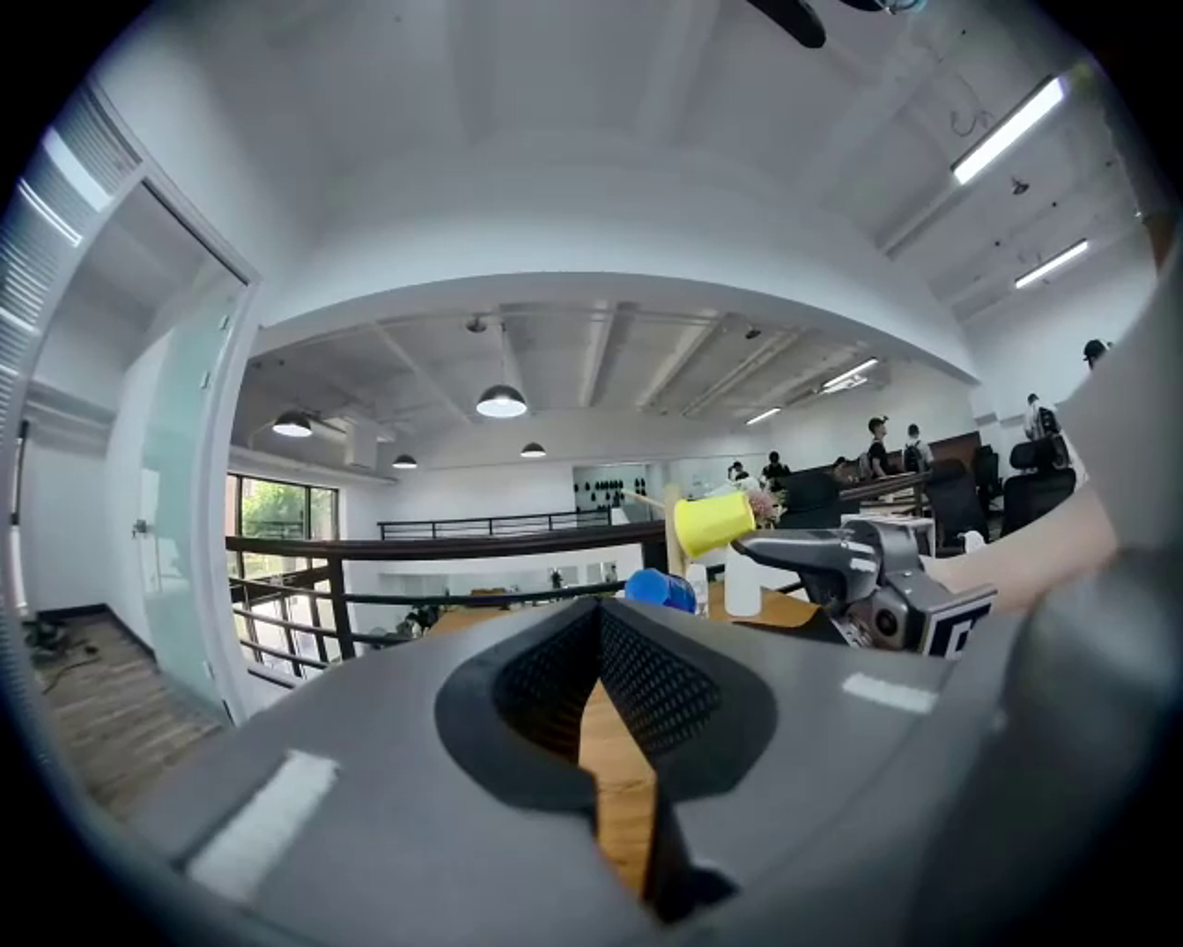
Tell me how far into the scene the yellow cup sits, measured from the camera. Reply in plain English. Approximately 28.8cm.
Can u tell how long the yellow cup is
Reply in plain English. I'd say 8.2cm.
